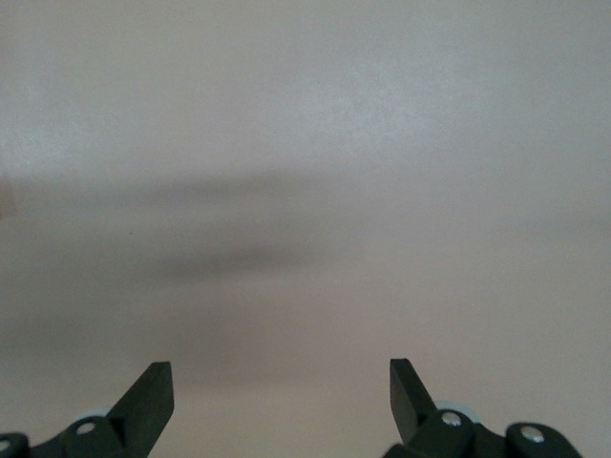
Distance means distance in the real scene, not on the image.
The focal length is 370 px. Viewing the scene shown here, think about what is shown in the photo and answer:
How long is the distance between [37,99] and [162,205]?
210mm

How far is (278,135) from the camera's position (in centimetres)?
49.2

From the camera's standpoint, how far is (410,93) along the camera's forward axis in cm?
47.7

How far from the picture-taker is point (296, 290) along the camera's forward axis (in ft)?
1.788

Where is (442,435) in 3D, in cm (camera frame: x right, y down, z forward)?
(3.6, 5.5, 9.8)

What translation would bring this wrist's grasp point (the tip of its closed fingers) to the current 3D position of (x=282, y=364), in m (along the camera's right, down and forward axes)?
(-0.029, 0.150, 0.411)

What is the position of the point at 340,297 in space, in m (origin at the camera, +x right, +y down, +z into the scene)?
(0.048, 0.099, 0.547)

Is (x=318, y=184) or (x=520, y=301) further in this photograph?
(x=520, y=301)

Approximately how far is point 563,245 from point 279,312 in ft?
1.383

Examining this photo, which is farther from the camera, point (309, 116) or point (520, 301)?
point (520, 301)

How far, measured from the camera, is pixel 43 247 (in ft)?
1.751

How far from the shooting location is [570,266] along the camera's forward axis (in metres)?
0.530

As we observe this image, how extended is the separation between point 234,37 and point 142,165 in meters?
0.208

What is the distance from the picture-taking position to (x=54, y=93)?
48.3 cm

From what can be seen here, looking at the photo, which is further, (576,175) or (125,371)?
(125,371)

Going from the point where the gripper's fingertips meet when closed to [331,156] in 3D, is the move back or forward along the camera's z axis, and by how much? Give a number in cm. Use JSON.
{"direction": "forward", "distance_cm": 33.4}

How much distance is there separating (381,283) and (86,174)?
1.456ft

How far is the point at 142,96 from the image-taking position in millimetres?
482

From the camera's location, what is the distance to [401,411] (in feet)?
0.439

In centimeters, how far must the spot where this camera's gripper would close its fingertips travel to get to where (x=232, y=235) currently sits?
37.8

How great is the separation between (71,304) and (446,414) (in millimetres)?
603

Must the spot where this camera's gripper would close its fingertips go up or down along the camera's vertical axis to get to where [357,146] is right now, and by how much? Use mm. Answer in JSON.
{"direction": "up", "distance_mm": 172}

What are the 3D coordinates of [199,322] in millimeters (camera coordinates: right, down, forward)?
(-165, 140, 559)

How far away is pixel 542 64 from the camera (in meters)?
0.466

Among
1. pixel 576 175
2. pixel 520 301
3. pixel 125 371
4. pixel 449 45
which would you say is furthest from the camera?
pixel 125 371

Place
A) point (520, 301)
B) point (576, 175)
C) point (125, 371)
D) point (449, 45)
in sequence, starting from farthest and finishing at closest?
1. point (125, 371)
2. point (520, 301)
3. point (576, 175)
4. point (449, 45)

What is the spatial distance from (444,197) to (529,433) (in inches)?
17.52
